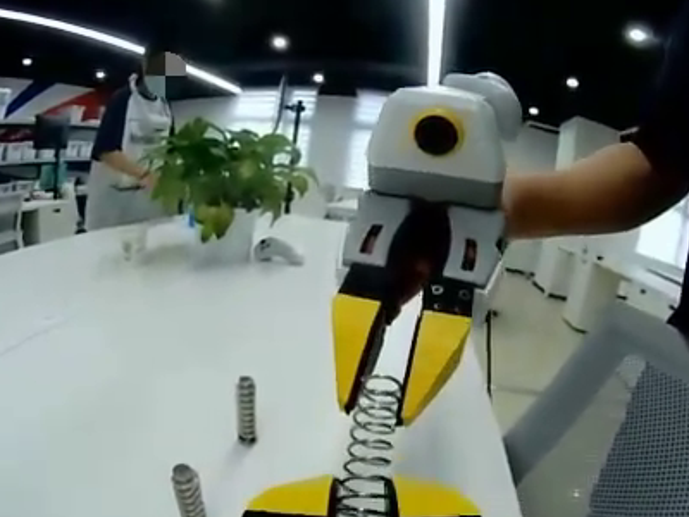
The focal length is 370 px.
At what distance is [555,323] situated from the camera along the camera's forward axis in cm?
342.7

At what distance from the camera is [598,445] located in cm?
21.6

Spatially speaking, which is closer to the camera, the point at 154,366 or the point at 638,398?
the point at 638,398

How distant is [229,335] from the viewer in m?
0.44

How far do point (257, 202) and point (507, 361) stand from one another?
7.637ft

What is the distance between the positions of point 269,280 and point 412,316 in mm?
293

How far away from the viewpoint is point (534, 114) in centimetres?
461.0

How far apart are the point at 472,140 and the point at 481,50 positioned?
4226 millimetres

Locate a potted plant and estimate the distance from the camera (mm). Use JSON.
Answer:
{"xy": [228, 174], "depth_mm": 734}

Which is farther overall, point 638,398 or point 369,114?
point 369,114

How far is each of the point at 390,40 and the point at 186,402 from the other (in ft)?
14.14

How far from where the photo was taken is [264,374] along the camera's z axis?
14.12 inches

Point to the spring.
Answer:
(372,436)

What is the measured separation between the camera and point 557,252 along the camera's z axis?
4210mm

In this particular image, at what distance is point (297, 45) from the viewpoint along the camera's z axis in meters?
3.95

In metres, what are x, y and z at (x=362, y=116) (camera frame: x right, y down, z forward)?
(0.226, -2.017, 4.879)

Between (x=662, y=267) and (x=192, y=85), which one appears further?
(x=192, y=85)

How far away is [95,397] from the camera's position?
266mm

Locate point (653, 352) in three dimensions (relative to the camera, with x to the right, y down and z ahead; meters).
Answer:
(0.238, 0.063, 0.199)
